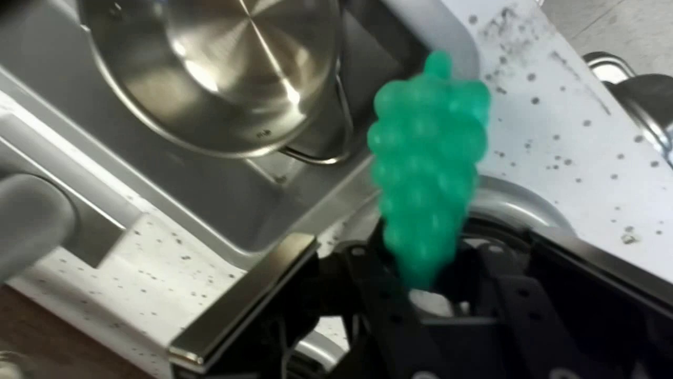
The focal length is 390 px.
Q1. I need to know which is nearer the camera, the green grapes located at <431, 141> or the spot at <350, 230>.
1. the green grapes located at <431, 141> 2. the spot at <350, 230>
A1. 1.

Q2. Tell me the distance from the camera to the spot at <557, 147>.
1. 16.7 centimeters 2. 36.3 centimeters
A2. 1.

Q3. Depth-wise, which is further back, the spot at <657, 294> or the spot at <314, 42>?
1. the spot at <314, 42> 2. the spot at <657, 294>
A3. 1.

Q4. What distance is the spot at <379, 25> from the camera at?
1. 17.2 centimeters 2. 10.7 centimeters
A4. 1.

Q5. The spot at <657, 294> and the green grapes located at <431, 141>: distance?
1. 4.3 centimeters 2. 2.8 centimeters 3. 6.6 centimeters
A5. 3.

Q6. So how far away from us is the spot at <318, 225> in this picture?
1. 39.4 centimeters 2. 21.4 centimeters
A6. 2.

